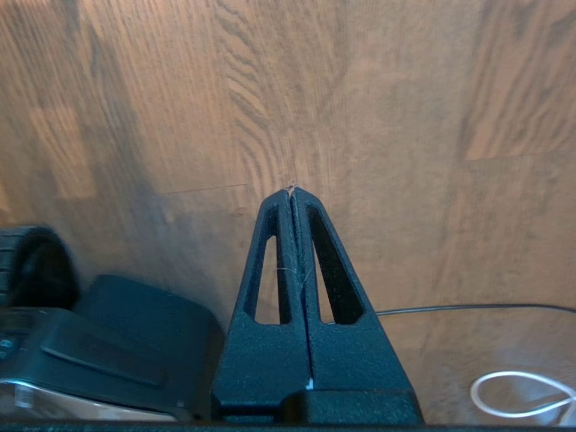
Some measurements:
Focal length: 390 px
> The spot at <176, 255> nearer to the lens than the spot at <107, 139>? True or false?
false
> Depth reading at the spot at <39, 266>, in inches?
It's roughly 17.9 inches from the lens.
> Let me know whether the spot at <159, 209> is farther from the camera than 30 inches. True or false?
false
